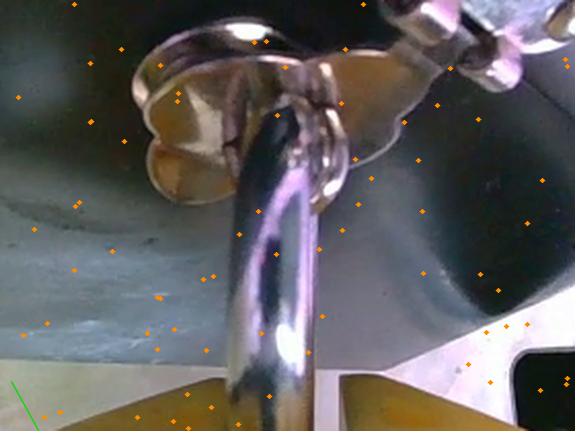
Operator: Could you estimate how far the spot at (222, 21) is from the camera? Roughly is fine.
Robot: 3 in
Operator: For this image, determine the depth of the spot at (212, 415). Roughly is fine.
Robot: 3 in
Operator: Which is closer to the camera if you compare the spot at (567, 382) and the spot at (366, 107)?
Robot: The spot at (366, 107)
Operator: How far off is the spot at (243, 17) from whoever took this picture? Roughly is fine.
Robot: 3 in
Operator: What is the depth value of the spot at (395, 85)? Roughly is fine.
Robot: 3 in
